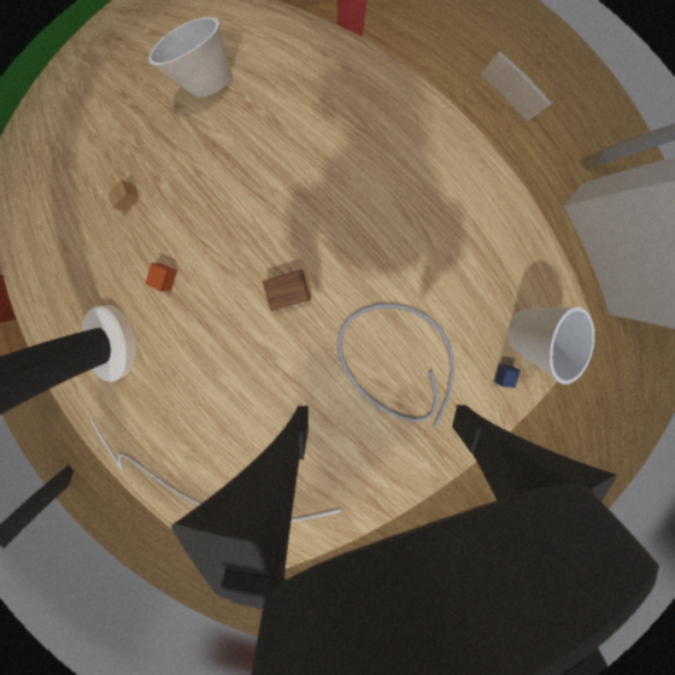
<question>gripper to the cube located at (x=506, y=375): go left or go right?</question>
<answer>Looks like right.</answer>
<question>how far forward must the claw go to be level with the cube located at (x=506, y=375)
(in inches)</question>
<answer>3.9 in forward.</answer>
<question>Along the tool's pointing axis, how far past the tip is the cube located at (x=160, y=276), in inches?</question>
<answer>Still 4.0 in.</answer>
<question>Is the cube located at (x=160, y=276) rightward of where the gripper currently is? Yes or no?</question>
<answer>no</answer>
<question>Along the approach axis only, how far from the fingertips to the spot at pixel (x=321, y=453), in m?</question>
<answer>Looks like 0.117 m.</answer>
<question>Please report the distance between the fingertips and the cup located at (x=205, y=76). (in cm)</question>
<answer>Close to 34.6 cm.</answer>
